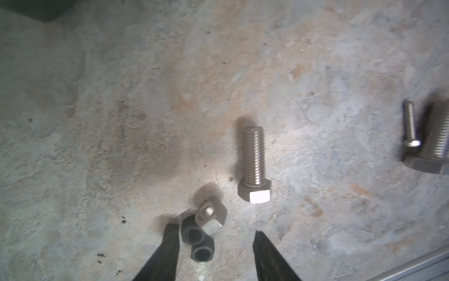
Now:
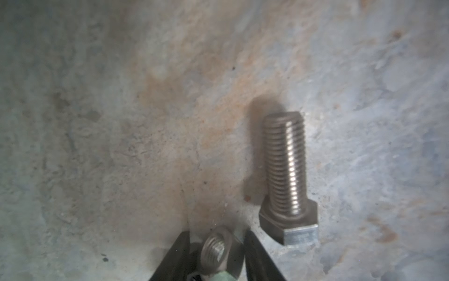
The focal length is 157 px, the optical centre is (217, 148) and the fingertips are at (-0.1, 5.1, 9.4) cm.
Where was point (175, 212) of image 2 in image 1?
[182, 185]
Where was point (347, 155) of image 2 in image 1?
[290, 155]
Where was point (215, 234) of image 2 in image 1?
[208, 202]
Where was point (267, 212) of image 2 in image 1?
[242, 184]
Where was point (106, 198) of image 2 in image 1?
[136, 172]
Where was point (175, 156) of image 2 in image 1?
[188, 146]
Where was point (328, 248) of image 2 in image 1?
[281, 219]
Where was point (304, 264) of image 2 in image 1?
[266, 231]
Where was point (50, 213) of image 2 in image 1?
[92, 180]
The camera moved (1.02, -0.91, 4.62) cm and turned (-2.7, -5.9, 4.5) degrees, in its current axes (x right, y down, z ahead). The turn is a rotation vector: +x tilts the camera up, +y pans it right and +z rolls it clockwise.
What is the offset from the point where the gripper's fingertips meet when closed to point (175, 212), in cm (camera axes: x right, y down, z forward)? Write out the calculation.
Same point in image 1: (182, 185)
Lens distortion: small
Without the rotation = (182, 185) rotated by (2.7, 5.9, -4.5) degrees = (202, 179)
Disparity in y = 179 - 212 = -33 px
Pixels from centre = 179 - 148 = 31 px
Depth = (focal length * move down - pixels from centre * move ahead) / disparity = (157 * (-0.91) - 31 * 4.62) / (-33) = (-142.87 - 143.22) / (-33) = -286.09 / (-33) = 8.7 cm
Right of the camera ≈ -2.3 cm
Down from the camera ≈ 3.3 cm
From the fingertips = (right, down, depth) - fingertips = (-2.3, 3.3, 8.7) - (-0.1, 5.1, 9.4) = (-2.2, -1.8, -0.7) cm
Between the fingers? no
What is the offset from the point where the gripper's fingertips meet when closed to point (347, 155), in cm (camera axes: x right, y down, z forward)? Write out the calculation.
Same point in image 1: (290, 155)
Lens distortion: small
Without the rotation = (290, 155) rotated by (2.7, 5.9, -4.5) degrees = (311, 141)
Disparity in x = 311 - 347 = -36 px
Pixels from centre = 311 - 217 = 94 px
Depth = (focal length * move right - pixels from centre * move ahead) / disparity = (157 * 1.02 - 94 * 4.62) / (-36) = (160.14 - 434.28) / (-36) = -274.14 / (-36) = 7.6 cm
Right of the camera = (x - centre x) * depth / focal length = (347 - 217) * 7.6 / 157 = 6.3 cm
Down from the camera = (y - centre y) * depth / focal length = (155 - 148) * 7.6 / 157 = 0.3 cm
From the fingertips = (right, down, depth) - fingertips = (6.3, 0.3, 7.6) - (-0.1, 5.1, 9.4) = (6.4, -4.8, -1.8) cm
Between the fingers? no
